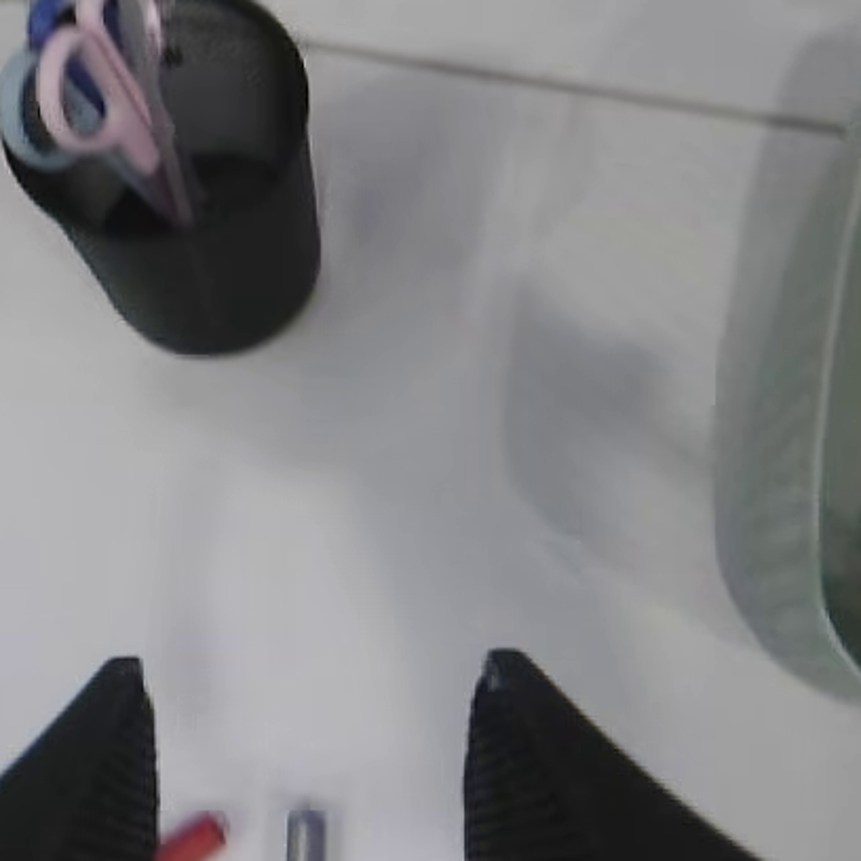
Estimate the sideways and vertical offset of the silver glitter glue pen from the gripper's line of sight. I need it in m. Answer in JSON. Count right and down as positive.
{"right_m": 0.003, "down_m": 0.162}
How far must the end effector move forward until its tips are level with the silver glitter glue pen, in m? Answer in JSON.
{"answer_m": 0.145}
